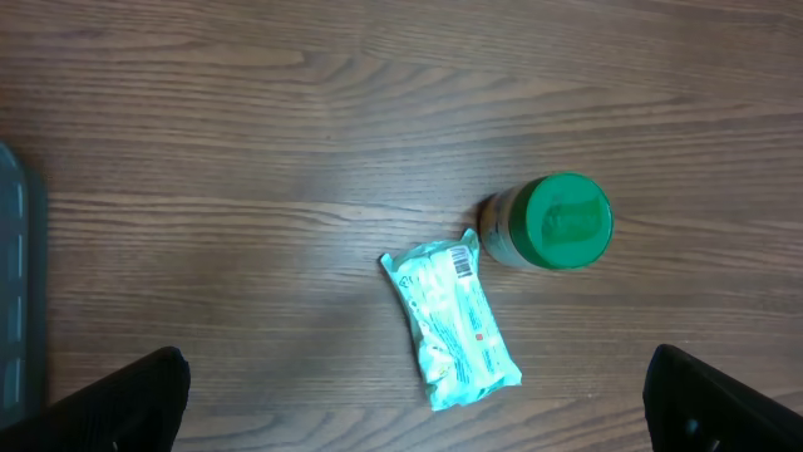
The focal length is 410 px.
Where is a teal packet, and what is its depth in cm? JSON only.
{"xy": [467, 364], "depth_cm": 30.9}
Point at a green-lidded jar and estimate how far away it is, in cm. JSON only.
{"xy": [547, 219], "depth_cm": 26.7}
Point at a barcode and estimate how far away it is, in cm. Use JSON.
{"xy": [458, 251], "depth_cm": 32.0}
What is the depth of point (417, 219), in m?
0.34
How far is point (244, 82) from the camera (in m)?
0.32
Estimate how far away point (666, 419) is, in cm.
8.5
